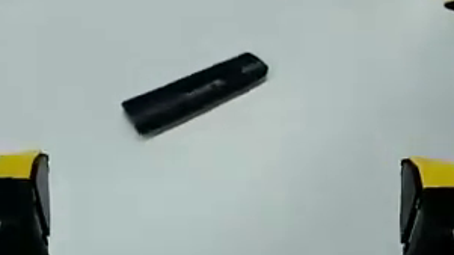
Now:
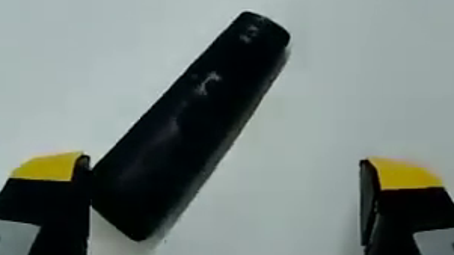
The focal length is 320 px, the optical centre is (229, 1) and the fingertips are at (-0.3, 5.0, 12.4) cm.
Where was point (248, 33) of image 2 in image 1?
[246, 66]
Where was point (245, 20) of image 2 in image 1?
[244, 57]
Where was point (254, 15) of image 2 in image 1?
[251, 55]
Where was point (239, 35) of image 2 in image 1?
[240, 66]
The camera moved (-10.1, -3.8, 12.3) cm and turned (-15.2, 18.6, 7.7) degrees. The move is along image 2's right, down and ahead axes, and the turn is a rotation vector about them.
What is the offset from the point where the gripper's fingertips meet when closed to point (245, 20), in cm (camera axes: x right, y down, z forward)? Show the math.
Same point in image 1: (244, 57)
Lens distortion: small
Without the rotation = (244, 57) rotated by (15.2, -18.6, -7.7) degrees = (140, -24)
Parallax in x = 140 - 245 = -105 px
Pixels from centre = 140 - 229 = -89 px
Depth = (focal length * move right - pixels from centre * move ahead) / parallax = (320 * (-10.1) - (-89) * 12.3) / (-105) = (-3232 - (-1094.7)) / (-105) = -2137.3 / (-105) = 20.4 cm
Right of the camera = (x - centre x) * depth / focal length = (245 - 229) * 20.4 / 320 = 1.0 cm
Down from the camera = (y - centre y) * depth / focal length = (20 - 1) * 20.4 / 320 = 1.2 cm
From the fingertips = (right, down, depth) - fingertips = (1.0, 1.2, 20.4) - (-0.3, 5.0, 12.4) = (1.3, -3.8, 8.0) cm
Is that point where the fingertips would close? no
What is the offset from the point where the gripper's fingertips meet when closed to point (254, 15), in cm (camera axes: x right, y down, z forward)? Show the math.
Same point in image 1: (251, 55)
Lens distortion: small
Without the rotation = (251, 55) rotated by (15.2, -18.6, -7.7) degrees = (147, -27)
Parallax in x = 147 - 254 = -107 px
Pixels from centre = 147 - 229 = -82 px
Depth = (focal length * move right - pixels from centre * move ahead) / parallax = (320 * (-10.1) - (-82) * 12.3) / (-107) = (-3232 - (-1008.6)) / (-107) = -2223.4 / (-107) = 20.8 cm
Right of the camera = (x - centre x) * depth / focal length = (254 - 229) * 20.8 / 320 = 1.6 cm
Down from the camera = (y - centre y) * depth / focal length = (15 - 1) * 20.8 / 320 = 0.9 cm
From the fingertips = (right, down, depth) - fingertips = (1.6, 0.9, 20.8) - (-0.3, 5.0, 12.4) = (1.9, -4.1, 8.4) cm
Is that point where the fingertips would close? no
